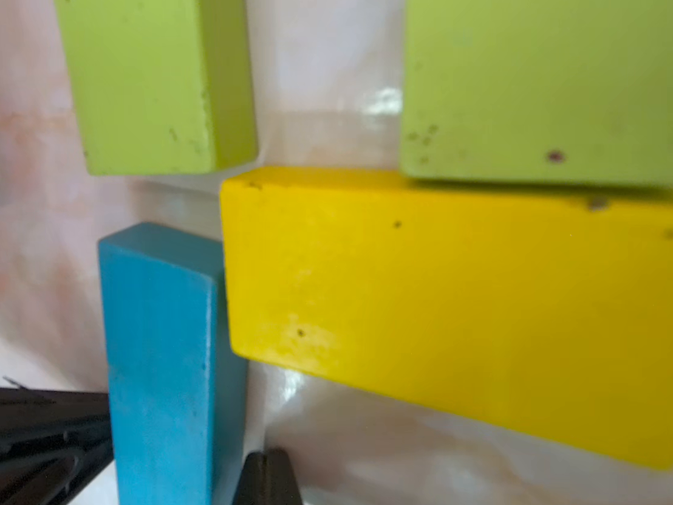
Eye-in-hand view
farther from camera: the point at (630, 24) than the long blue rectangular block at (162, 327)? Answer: No.
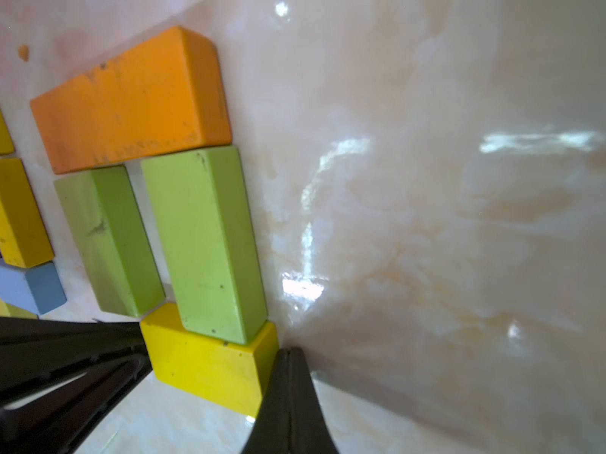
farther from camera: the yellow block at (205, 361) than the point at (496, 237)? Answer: Yes.
